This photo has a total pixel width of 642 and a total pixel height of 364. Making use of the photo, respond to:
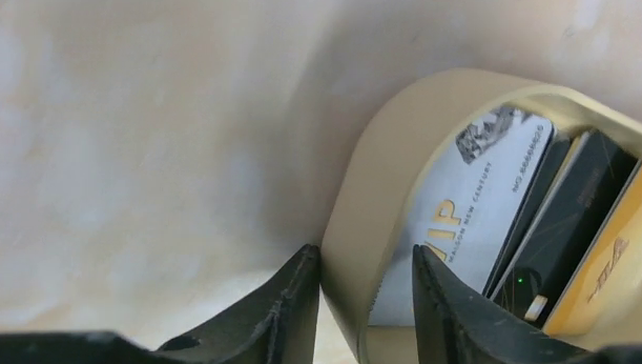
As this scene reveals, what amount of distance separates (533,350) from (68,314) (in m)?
0.126

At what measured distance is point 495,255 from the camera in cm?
16.4

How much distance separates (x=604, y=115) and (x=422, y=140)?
0.068 meters

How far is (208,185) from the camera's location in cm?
13.5

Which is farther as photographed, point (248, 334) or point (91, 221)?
point (91, 221)

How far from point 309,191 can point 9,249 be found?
0.081m

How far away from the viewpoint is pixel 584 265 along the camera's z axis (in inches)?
6.86

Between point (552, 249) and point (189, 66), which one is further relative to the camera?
point (552, 249)

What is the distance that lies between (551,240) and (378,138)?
8.7cm

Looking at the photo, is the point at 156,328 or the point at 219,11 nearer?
the point at 219,11

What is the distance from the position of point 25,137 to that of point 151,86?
3.1cm

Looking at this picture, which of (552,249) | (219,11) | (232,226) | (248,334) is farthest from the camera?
(552,249)

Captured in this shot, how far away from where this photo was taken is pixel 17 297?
128 mm

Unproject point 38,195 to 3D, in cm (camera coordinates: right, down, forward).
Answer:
(-7.1, 0.3, 12.2)

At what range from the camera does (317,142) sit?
14.1 cm

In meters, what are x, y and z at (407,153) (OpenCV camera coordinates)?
(0.023, -0.008, 0.120)

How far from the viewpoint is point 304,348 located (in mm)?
110

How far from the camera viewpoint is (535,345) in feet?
0.217

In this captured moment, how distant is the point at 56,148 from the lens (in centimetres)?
11.9

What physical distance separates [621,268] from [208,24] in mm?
191

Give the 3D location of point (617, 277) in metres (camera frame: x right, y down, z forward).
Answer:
(0.132, 0.042, 0.188)

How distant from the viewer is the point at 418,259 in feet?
0.414

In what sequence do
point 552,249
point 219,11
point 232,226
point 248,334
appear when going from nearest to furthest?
point 248,334 → point 219,11 → point 232,226 → point 552,249
